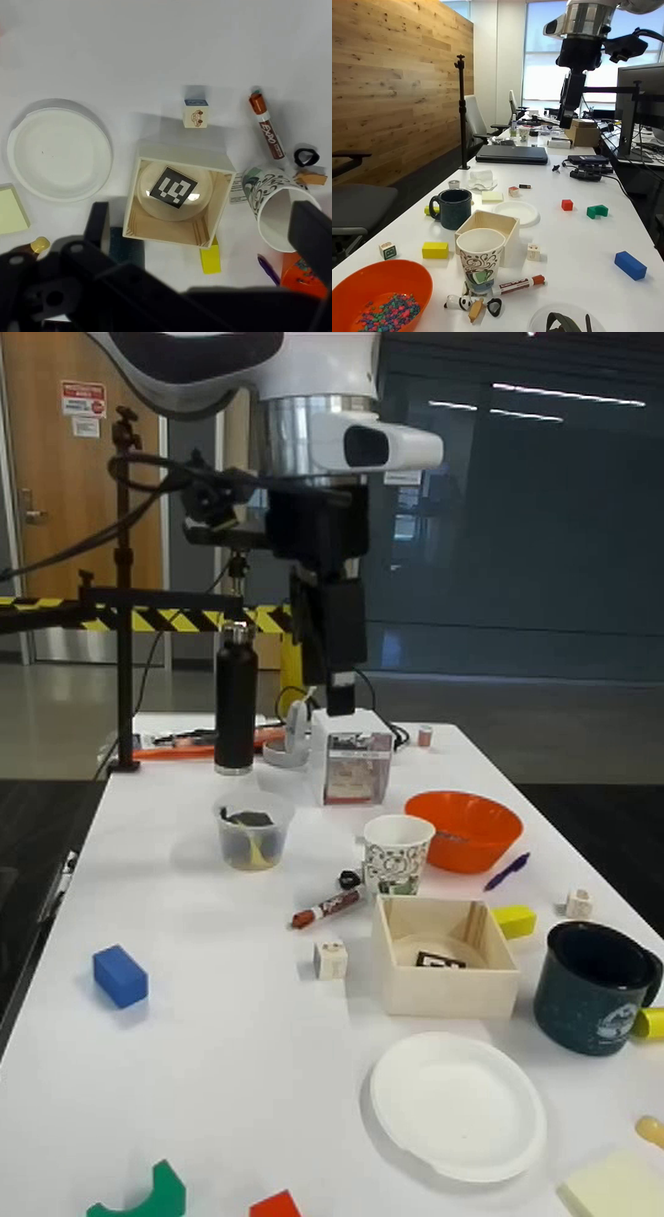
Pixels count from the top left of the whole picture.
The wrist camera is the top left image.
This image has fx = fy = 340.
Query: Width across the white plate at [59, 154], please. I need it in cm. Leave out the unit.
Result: 15.4
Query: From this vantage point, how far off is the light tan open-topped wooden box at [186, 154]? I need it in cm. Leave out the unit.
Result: 47.0
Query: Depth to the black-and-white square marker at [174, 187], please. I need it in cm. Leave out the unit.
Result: 52.4
